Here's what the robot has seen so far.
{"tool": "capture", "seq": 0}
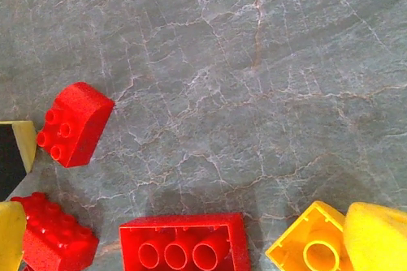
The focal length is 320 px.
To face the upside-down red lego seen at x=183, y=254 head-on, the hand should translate 0.1 cm to the left and 6.7 cm down.
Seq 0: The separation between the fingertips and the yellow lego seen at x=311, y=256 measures 6.9 cm.
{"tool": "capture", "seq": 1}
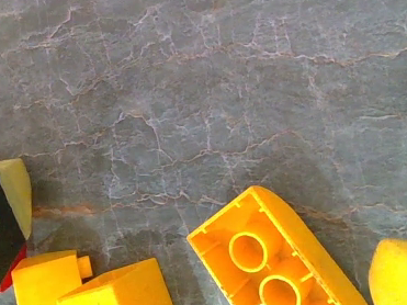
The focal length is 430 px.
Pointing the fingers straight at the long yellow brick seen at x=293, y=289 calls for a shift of 4.2 cm to the right and 3.8 cm down.
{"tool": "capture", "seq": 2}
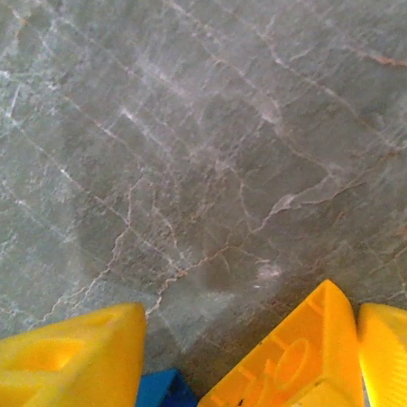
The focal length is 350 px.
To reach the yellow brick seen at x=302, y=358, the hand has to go right.
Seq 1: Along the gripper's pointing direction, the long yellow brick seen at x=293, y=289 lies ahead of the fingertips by 2.4 cm.
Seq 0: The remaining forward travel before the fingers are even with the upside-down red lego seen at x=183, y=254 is 4.0 cm.
